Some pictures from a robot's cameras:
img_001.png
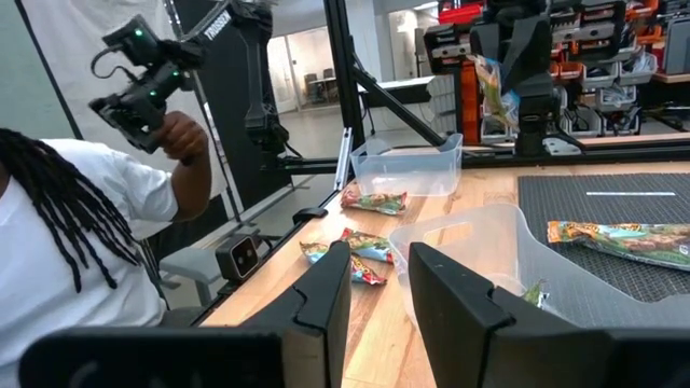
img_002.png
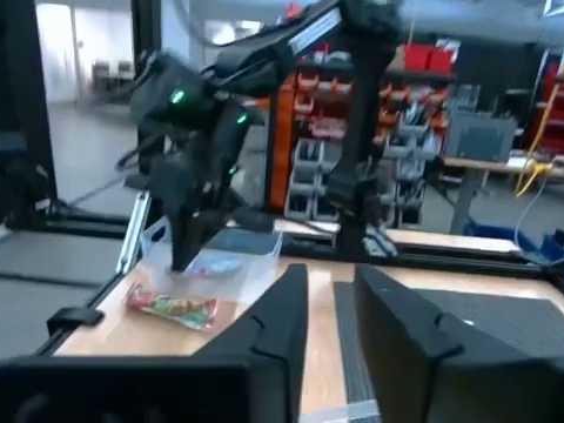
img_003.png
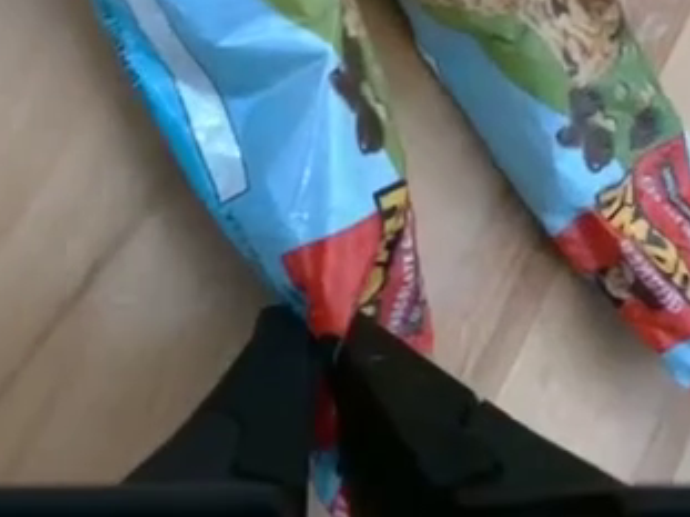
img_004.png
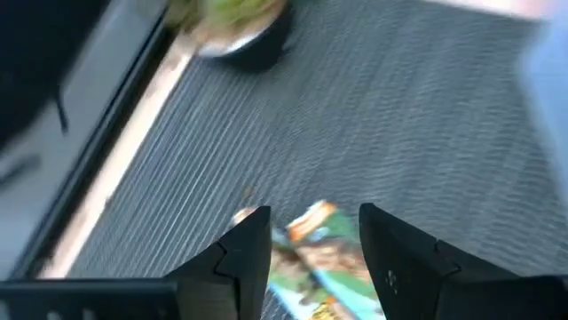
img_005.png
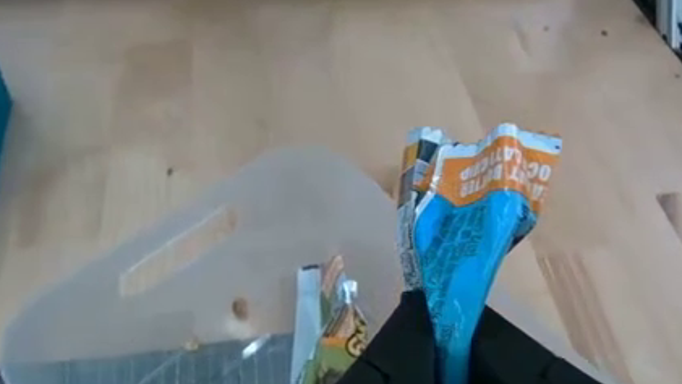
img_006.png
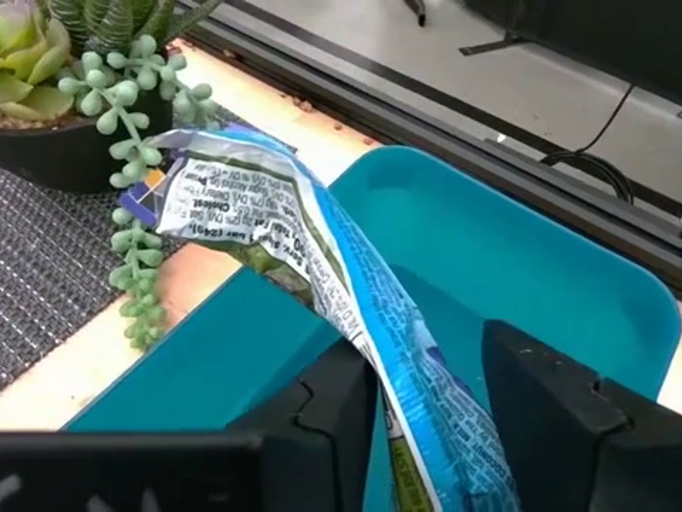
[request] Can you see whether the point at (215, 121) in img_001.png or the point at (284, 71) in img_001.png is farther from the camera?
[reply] the point at (284, 71) in img_001.png
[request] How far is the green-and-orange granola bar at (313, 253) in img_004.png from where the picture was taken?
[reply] 19.8 cm
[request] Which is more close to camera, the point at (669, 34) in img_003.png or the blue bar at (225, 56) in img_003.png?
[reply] the blue bar at (225, 56) in img_003.png
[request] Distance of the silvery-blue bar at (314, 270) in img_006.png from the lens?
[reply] 9.3 cm
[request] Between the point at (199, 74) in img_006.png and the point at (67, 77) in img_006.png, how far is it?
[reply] 12.8 cm
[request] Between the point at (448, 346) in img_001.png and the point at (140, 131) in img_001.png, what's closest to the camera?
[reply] the point at (448, 346) in img_001.png
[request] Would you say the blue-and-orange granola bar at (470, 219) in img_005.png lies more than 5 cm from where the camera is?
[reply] yes
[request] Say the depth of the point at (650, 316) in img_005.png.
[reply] 26.7 cm
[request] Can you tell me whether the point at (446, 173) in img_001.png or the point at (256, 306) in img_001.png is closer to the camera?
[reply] the point at (256, 306) in img_001.png
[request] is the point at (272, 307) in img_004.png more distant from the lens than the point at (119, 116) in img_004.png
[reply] no
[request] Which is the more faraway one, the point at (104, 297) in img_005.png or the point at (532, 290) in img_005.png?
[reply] the point at (532, 290) in img_005.png
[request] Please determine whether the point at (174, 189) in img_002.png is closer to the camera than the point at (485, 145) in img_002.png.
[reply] yes
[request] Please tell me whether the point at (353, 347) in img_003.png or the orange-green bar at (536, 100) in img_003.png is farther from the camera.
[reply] the orange-green bar at (536, 100) in img_003.png
